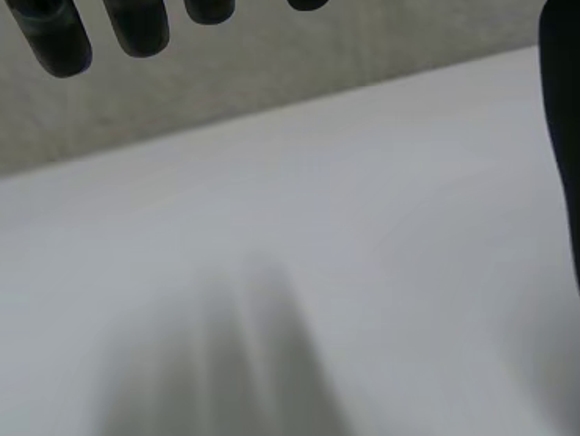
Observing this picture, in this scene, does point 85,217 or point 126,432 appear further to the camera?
point 85,217

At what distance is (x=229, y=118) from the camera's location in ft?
2.123

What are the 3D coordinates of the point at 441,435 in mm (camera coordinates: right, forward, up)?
(51, 202, -73)

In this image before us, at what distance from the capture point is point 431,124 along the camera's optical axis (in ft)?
1.653

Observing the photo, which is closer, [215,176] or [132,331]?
[132,331]

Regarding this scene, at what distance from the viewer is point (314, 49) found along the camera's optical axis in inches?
25.13

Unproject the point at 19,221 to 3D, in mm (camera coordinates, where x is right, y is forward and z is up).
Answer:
(-211, 495, -3)

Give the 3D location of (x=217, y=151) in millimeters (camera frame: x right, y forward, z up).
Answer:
(-64, 558, 59)

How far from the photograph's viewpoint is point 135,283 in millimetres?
356

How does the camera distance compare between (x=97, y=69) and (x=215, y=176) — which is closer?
(x=215, y=176)

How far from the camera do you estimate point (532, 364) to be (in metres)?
0.224

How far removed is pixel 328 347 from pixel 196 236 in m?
0.163

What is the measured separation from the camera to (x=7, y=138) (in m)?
0.614

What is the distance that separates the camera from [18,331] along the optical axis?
0.335 m

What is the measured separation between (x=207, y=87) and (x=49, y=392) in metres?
0.412

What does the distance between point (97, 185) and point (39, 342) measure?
23.9 cm

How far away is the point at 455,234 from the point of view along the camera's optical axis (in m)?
0.329

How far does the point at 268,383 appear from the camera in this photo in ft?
0.813

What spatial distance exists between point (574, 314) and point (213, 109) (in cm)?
46.7

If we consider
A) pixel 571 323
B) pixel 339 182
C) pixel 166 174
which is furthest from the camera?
pixel 166 174

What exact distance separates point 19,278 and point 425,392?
281 millimetres

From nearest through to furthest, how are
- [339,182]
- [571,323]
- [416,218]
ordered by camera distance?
[571,323], [416,218], [339,182]
